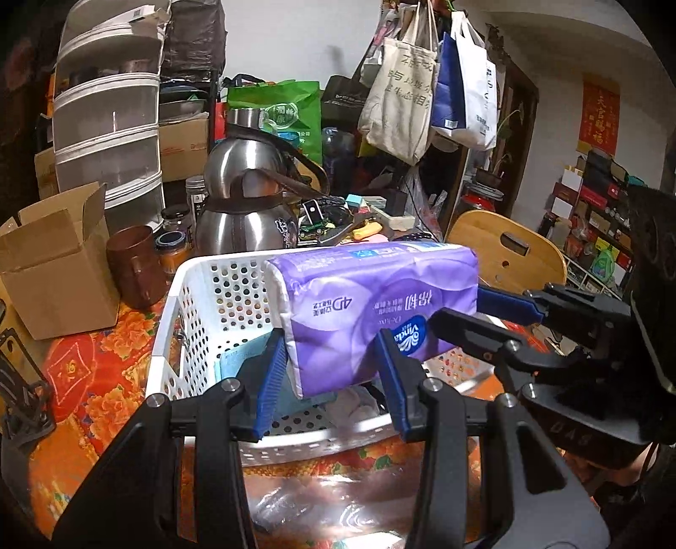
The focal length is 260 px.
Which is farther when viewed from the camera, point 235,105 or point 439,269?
point 235,105

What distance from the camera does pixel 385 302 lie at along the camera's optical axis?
0.389 feet

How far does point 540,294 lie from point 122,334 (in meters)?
0.473

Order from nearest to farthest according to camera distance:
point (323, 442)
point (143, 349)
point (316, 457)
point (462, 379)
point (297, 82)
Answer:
point (323, 442)
point (316, 457)
point (462, 379)
point (143, 349)
point (297, 82)

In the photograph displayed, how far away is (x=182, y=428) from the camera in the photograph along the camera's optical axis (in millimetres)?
61

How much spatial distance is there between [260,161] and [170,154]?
23.39 inches

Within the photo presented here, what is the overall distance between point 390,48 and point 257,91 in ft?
1.632

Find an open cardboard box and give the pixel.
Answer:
(55, 270)

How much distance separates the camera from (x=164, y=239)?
0.380 m

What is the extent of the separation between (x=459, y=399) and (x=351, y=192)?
108.4 centimetres

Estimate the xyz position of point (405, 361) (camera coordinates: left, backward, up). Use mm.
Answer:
(-29, -94, -37)

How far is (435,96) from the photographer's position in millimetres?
601

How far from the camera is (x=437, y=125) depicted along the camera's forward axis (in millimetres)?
634

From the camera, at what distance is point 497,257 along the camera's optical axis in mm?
665

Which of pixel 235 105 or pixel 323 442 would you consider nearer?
pixel 323 442

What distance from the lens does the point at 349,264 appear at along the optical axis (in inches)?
4.49

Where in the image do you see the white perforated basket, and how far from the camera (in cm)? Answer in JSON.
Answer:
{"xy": [228, 296], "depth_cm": 29.2}

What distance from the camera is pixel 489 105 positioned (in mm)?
623

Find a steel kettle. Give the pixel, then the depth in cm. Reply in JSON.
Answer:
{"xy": [249, 211], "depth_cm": 32.8}

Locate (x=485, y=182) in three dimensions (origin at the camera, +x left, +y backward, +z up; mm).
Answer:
(-1259, -1779, 692)

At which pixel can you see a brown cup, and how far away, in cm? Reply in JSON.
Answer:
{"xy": [135, 270], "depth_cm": 29.1}
